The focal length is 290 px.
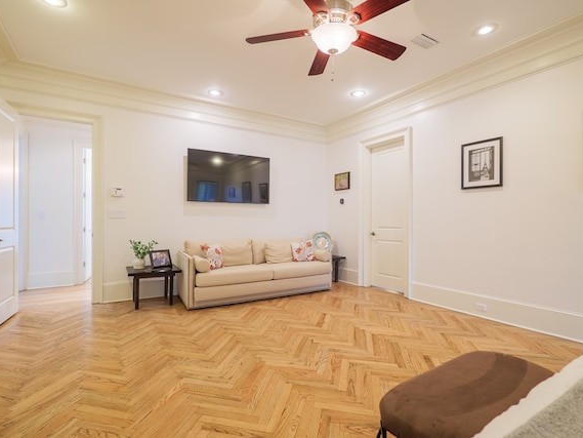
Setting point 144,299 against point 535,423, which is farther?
point 144,299

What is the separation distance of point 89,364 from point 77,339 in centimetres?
62

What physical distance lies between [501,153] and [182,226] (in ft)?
13.2

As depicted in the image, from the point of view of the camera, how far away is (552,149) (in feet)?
9.07

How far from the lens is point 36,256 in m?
4.51

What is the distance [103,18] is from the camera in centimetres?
251

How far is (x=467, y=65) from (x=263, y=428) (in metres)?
3.92

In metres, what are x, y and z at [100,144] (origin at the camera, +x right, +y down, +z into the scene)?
(-2.43, -0.96, 3.71)

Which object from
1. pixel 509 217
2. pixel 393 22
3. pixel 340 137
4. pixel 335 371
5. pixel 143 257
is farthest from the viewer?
pixel 340 137

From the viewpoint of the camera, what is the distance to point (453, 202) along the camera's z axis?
11.6 ft

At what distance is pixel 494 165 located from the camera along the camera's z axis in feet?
10.4

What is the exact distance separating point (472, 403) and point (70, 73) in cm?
469

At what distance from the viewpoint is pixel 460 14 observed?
95.9 inches

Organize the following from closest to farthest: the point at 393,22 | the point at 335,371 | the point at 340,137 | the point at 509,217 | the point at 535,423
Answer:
the point at 535,423, the point at 335,371, the point at 393,22, the point at 509,217, the point at 340,137

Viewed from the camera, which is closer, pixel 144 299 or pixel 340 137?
pixel 144 299

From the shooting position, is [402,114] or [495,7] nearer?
[495,7]

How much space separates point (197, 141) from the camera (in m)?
4.30

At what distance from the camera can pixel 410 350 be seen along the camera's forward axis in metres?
2.44

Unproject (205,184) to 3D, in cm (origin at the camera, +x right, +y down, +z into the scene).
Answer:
(-127, -52, 431)

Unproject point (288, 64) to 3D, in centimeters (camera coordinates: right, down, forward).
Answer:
(-4, -171, 322)

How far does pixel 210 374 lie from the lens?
2.04 metres

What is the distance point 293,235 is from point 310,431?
375 centimetres

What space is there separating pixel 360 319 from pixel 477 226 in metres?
1.69
